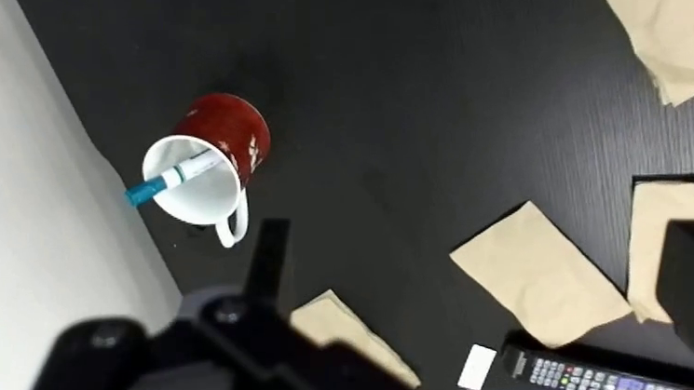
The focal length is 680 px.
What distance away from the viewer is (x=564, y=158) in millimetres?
640

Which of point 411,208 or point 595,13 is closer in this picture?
point 595,13

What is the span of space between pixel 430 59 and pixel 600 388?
0.429m

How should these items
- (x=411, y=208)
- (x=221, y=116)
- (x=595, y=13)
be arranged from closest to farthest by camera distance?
(x=595, y=13)
(x=221, y=116)
(x=411, y=208)

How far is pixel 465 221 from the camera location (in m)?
0.697

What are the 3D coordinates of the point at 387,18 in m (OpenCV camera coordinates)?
(0.036, -0.155, 0.594)

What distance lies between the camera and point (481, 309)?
2.487ft

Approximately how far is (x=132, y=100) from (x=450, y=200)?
33.4 centimetres

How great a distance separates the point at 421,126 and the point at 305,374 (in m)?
0.565

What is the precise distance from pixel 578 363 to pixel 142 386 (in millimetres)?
733

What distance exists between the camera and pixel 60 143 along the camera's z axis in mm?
813

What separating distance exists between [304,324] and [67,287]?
0.277 metres

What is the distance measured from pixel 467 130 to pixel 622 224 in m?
0.184

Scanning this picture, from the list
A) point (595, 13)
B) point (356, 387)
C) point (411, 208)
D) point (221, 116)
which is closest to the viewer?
point (356, 387)

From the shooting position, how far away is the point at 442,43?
0.599m

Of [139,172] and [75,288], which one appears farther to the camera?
[75,288]

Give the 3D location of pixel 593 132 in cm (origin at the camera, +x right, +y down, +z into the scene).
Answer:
(22.5, -5.7, 62.1)

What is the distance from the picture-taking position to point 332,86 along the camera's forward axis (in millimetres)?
637

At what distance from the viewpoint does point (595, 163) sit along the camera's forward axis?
638 millimetres

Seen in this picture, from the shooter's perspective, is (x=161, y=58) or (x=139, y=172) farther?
(x=139, y=172)

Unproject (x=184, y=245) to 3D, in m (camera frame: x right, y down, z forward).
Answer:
(-0.182, 0.056, 0.771)

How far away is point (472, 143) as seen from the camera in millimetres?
646

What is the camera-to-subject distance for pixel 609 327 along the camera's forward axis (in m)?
0.746
